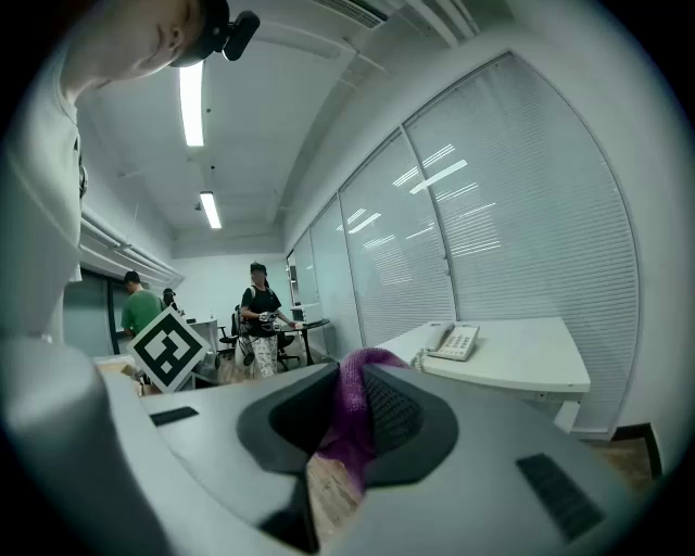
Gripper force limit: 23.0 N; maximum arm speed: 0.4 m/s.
[request] is the camera less than 3000 millimeters away from the point @ <305, 327>
Return a boolean.
[reply] true
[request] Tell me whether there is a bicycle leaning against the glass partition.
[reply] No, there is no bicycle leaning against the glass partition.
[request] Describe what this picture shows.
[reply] A gripper holds a purple cloth in a white office-like room with a desk telephone on a white table, glass partitions with blinds, and several people around.
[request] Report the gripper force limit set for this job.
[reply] 23.0 N
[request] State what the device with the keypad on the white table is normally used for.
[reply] Making and receiving phone calls.
